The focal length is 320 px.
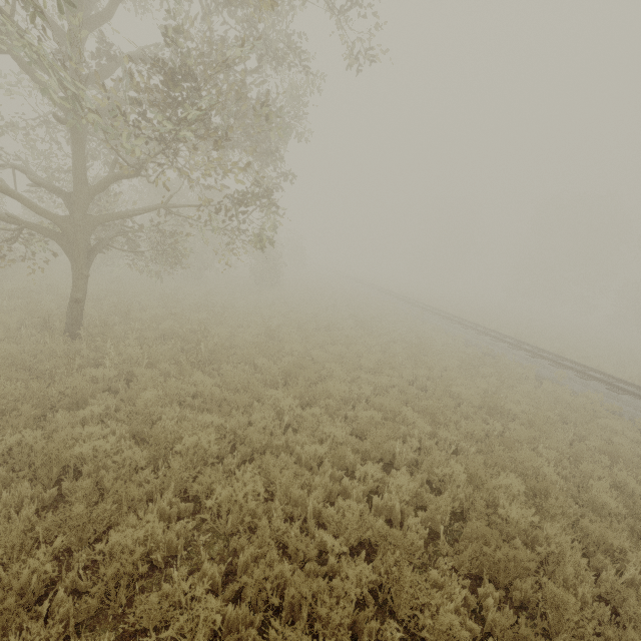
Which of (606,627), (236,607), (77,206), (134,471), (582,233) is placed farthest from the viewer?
(582,233)

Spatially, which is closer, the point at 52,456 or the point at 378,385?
the point at 52,456

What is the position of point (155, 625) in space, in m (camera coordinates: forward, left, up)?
(3.30, 1.70, -3.14)

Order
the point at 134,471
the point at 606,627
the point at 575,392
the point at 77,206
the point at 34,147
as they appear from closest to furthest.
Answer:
the point at 606,627 < the point at 134,471 < the point at 77,206 < the point at 34,147 < the point at 575,392

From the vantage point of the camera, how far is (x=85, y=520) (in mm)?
3764

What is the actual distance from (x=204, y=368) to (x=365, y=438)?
15.2 ft

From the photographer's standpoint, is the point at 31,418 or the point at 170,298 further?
the point at 170,298

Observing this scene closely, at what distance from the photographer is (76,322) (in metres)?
8.76

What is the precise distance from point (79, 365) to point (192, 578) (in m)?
6.30

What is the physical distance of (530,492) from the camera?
223 inches

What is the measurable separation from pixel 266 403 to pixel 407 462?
3.33 metres

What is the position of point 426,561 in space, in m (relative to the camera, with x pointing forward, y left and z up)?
(4.55, -1.50, -3.42)

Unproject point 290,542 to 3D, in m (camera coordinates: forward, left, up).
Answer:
(4.01, 0.37, -2.78)

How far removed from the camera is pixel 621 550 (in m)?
5.25

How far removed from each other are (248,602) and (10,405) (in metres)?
5.37

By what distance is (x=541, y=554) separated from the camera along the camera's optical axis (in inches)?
183

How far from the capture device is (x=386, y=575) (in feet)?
12.7

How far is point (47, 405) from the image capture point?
6.10 metres

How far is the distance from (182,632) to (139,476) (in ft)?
7.95

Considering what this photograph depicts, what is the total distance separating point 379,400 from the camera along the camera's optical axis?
26.4ft

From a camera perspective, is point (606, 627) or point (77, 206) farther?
point (77, 206)

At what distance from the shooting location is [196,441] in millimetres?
5309
